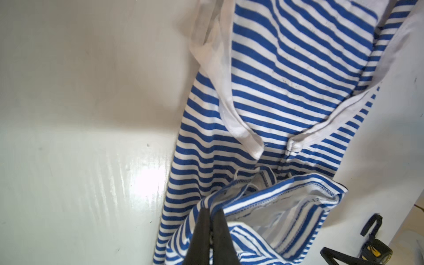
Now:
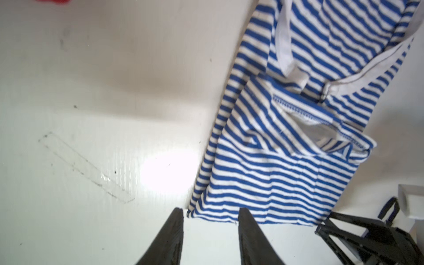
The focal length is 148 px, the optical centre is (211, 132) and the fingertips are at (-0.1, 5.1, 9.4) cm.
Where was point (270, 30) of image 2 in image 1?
[214, 105]
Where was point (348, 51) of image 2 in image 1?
[312, 102]
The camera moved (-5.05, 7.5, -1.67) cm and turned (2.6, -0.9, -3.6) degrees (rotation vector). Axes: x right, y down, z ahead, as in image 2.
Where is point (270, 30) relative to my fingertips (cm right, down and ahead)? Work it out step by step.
Same point in image 1: (214, 105)
Lens distortion: small
Without the rotation = (214, 105) rotated by (-2.6, 0.9, 3.6) degrees = (218, 112)
Shift in y = 112 - 30 = 82 px
Pixels from centre = 112 - 132 = -20 px
Depth = (focal length × move down - pixels from centre × move ahead) / shift = (148 × 7.5 - (-20) × (-1.67)) / 82 = (1110 - 33.4) / 82 = 1076.6 / 82 = 13.1 cm
Right of the camera ≈ 5.3 cm
Down from the camera ≈ -8.4 cm
From the fingertips = (right, down, depth) - fingertips = (5.3, -8.4, 13.1) - (-0.1, 5.1, 9.4) = (5.4, -13.5, 3.7) cm
Would closing now pinch that exact spot? no
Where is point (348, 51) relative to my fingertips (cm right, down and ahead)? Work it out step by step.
Same point in image 1: (312, 102)
Lens distortion: small
Without the rotation = (312, 102) rotated by (-2.6, 0.9, 3.6) degrees = (316, 115)
Shift in y = 115 - 51 = 64 px
Pixels from centre = 115 - 132 = -17 px
Depth = (focal length × move down - pixels from centre × move ahead) / shift = (148 × 7.5 - (-17) × (-1.67)) / 64 = (1110 - 28.39) / 64 = 1081.61 / 64 = 16.9 cm
Right of the camera ≈ 15.7 cm
Down from the camera ≈ -8.7 cm
From the fingertips = (right, down, depth) - fingertips = (15.7, -8.7, 16.9) - (-0.1, 5.1, 9.4) = (15.8, -13.8, 7.5) cm
Would closing now pinch that exact spot? no
